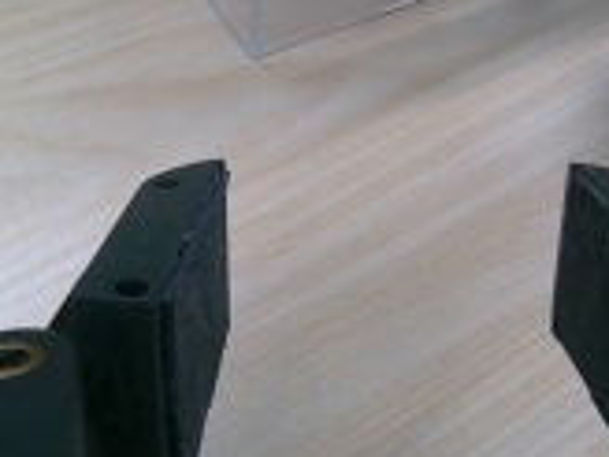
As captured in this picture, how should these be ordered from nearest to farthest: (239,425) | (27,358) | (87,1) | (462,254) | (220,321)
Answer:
1. (27,358)
2. (220,321)
3. (239,425)
4. (462,254)
5. (87,1)

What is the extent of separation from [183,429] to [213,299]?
0.90 inches

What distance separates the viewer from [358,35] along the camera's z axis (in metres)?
0.205

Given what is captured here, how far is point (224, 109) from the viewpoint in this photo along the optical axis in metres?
0.187

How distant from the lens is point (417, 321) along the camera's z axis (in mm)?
163

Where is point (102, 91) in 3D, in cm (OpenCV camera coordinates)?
(-4.6, -3.1, 18.7)

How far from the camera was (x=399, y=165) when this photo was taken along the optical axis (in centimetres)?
18.4

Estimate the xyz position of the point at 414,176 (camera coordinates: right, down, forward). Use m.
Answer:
(0.025, -0.012, 0.183)

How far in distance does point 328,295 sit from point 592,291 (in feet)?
0.235

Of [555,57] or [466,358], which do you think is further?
[555,57]

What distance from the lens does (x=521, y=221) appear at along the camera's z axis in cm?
17.9

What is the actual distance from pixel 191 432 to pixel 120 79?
0.121 metres

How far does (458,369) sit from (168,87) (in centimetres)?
9.2

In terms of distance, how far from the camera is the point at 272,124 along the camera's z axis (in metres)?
0.187

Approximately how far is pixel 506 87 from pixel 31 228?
11.7 centimetres

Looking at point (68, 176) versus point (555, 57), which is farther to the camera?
point (555, 57)

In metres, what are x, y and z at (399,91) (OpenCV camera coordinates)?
(0.023, -0.034, 0.197)

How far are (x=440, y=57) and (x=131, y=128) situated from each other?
0.079m

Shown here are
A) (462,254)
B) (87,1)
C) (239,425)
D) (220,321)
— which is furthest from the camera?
(87,1)

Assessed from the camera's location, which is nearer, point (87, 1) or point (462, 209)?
point (462, 209)

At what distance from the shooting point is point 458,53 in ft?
0.674

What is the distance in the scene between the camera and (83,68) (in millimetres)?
190

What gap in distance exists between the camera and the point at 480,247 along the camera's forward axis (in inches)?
6.87
